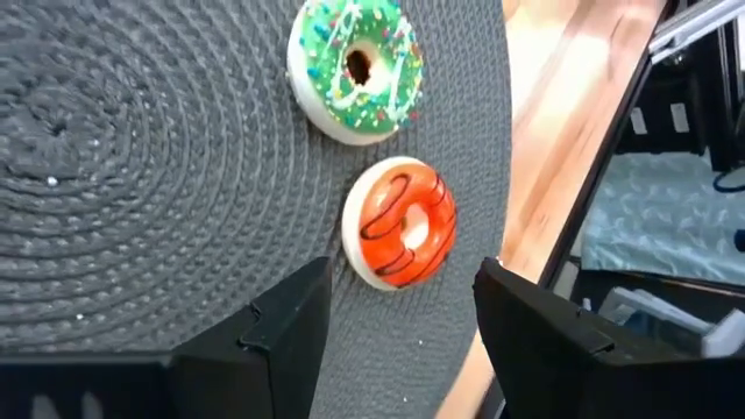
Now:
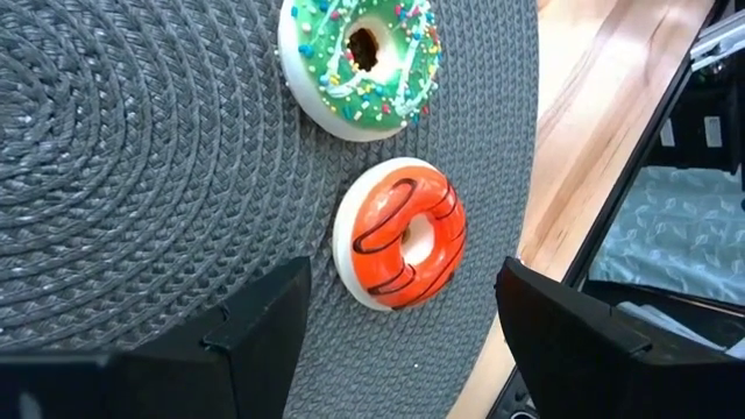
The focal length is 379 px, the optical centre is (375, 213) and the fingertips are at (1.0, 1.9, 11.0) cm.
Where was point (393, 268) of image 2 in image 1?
[395, 251]
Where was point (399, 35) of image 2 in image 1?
[388, 54]
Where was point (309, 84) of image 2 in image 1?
[316, 100]
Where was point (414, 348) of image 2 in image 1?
[418, 326]
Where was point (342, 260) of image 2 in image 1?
[351, 247]
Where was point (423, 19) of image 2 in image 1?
[406, 39]
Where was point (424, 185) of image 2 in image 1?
[416, 179]
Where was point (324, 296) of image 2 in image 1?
[336, 281]
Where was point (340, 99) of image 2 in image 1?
[343, 110]
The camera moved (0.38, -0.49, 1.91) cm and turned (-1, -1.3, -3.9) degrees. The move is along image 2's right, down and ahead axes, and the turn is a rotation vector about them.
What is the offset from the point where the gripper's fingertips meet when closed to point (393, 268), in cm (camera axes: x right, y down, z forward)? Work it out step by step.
Match in image 1: (395, 251)
Lens distortion: small
With the camera's turn undone = (395, 251) rotated by (1, 1.3, 3.9) degrees = (401, 246)
Parallax in y = 246 − 268 = -22 px
Pixels from centre = 246 − 213 = 33 px
Depth = (focal length × move down − pixels from centre × move ahead) ÷ parallax = (379 × (-0.49) − 33 × 1.91) ÷ (-22) = (-185.71 − 63.03) ÷ (-22) = -248.74 ÷ (-22) = 11.3 cm
Right of the camera = (x − centre x) × depth ÷ focal length = (393 − 375) × 11.3 ÷ 379 = 0.5 cm
Down from the camera = (y − centre y) × depth ÷ focal length = (268 − 213) × 11.3 ÷ 379 = 1.6 cm
Offset = (right, down, depth) − fingertips = (0.5, 1.6, 11.3) − (1.0, 1.9, 11.0) = (-0.5, -0.3, 0.3) cm
Between the fingers? yes
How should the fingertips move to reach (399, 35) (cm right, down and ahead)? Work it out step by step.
Match in image 1: (388, 54)
Lens distortion: small
With the camera's turn undone = (388, 54) rotated by (1, 1.3, 3.9) degrees = (408, 48)
Parallax in y = 48 − 35 = 13 px
Pixels from centre = 48 − 213 = -165 px
Depth = (focal length × move down − pixels from centre × move ahead) ÷ parallax = (379 × (-0.49) − (-165) × 1.91) ÷ 13 = (-185.71 − (-315.15)) ÷ 13 = 129.44 ÷ 13 = 10.0 cm
Right of the camera = (x − centre x) × depth ÷ focal length = (399 − 375) × 10.0 ÷ 379 = 0.6 cm
Down from the camera = (y − centre y) × depth ÷ focal length = (35 − 213) × 10.0 ÷ 379 = -4.7 cm
Offset = (right, down, depth) − fingertips = (0.6, -4.7, 10.0) − (1.0, 1.9, 11.0) = (-0.4, -6.6, -1.0) cm
Between the fingers? no
